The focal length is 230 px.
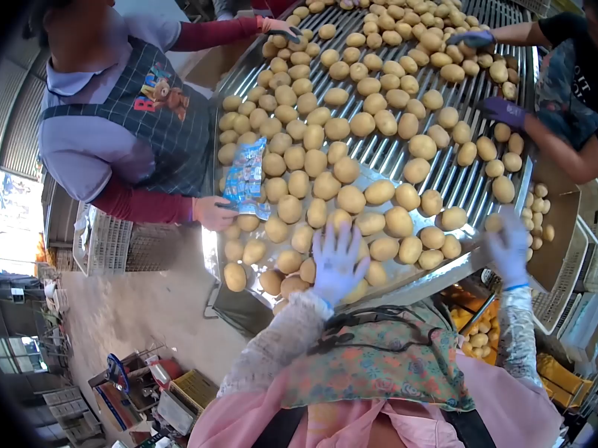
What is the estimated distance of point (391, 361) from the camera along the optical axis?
0.788 feet

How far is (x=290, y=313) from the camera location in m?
0.43

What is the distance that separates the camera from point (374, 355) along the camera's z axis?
0.25 meters

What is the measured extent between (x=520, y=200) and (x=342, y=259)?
49.1cm

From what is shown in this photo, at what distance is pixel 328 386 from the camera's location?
21.2cm

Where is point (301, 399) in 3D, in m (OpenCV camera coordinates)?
(-0.001, 0.195, 0.201)

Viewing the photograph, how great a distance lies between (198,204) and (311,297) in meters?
0.37

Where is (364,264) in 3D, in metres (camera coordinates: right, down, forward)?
(0.141, 0.090, 0.482)

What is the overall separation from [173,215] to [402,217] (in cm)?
55.5

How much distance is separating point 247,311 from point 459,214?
1.01m

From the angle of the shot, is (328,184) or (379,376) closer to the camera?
(379,376)

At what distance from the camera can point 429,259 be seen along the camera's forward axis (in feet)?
1.51

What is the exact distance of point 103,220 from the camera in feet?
3.04

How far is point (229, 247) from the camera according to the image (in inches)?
24.08

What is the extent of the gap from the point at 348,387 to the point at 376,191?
0.42m

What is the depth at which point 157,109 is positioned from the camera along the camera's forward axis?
0.39 m

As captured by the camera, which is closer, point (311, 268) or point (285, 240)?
point (311, 268)

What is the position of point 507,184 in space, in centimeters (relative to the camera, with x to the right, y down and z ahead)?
(51.3, -9.6, 38.7)

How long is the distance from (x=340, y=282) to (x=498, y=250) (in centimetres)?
34.4

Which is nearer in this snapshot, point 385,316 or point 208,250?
point 385,316

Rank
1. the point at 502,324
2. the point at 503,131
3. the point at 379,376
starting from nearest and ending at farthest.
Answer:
the point at 379,376 → the point at 502,324 → the point at 503,131

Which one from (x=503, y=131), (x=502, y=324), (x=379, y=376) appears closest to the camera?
(x=379, y=376)

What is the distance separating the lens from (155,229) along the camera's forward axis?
1.32 m
